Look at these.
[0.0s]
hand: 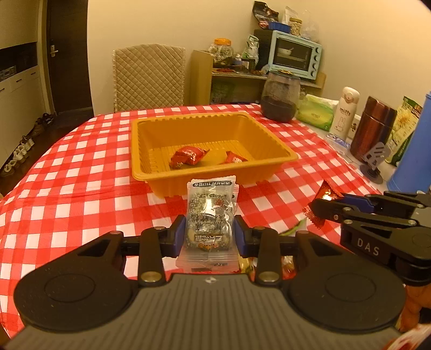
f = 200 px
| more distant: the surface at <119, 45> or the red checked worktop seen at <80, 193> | surface at <119, 45> |
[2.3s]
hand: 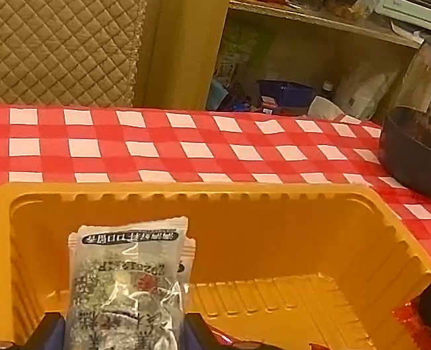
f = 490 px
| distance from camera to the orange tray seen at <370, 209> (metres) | 0.357 |
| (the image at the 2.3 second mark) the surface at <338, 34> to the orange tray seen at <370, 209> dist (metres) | 1.193 |
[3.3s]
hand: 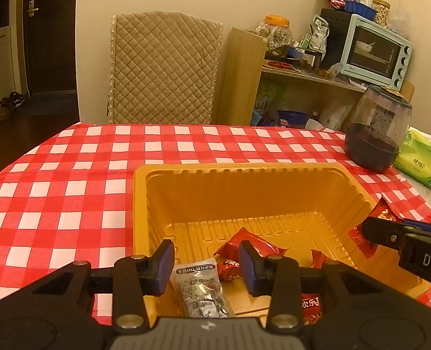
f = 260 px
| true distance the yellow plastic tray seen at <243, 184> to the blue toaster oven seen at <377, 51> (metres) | 1.226 |
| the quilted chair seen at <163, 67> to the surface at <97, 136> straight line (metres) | 0.636 |
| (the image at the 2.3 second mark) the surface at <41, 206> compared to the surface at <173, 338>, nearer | surface at <173, 338> |
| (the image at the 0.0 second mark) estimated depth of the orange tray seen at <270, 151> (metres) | 0.394 |
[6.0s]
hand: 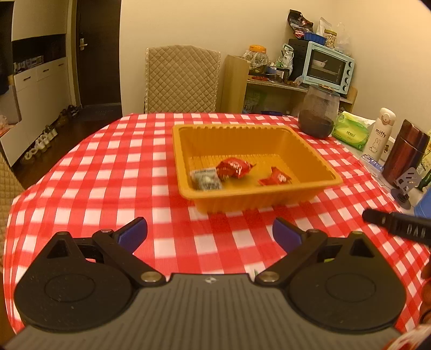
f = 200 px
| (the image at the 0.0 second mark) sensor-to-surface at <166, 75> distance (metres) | 1.094 |
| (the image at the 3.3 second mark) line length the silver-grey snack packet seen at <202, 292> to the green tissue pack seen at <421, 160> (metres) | 0.595 |
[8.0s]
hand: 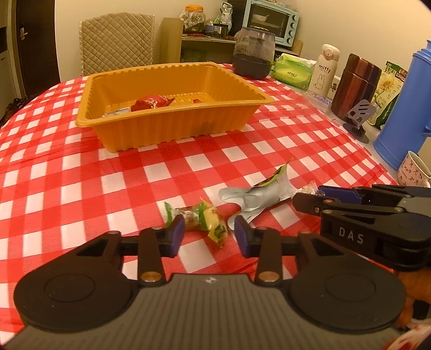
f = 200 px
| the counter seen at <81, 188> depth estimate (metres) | 0.201 |
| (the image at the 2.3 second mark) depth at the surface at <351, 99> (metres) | 1.382 |
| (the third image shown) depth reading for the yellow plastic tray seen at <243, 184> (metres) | 0.308 |
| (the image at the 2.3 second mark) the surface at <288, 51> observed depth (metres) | 1.447 |
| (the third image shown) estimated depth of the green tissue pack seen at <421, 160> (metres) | 0.490 |
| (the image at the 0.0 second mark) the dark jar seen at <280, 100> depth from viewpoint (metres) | 0.591 |
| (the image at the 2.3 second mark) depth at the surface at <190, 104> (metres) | 1.091 |
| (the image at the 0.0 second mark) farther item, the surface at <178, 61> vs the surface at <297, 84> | surface at <178, 61> |
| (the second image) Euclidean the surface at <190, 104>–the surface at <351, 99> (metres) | 0.541 |
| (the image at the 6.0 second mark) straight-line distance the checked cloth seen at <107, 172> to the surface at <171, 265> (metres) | 0.229 |
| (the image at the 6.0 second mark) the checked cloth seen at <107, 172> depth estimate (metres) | 0.357 |
